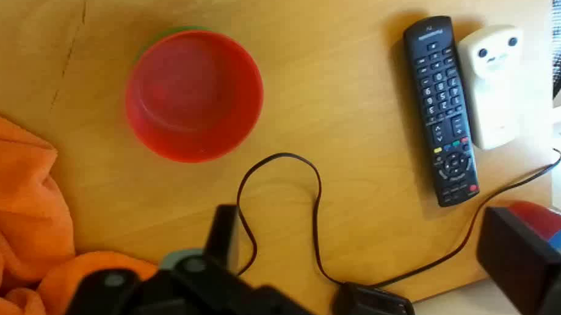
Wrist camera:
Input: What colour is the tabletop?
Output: light yellowish brown
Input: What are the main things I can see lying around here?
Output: bowl, remote control, cord, cloth
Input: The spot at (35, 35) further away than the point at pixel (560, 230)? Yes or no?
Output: No
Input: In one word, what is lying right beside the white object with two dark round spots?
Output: remote
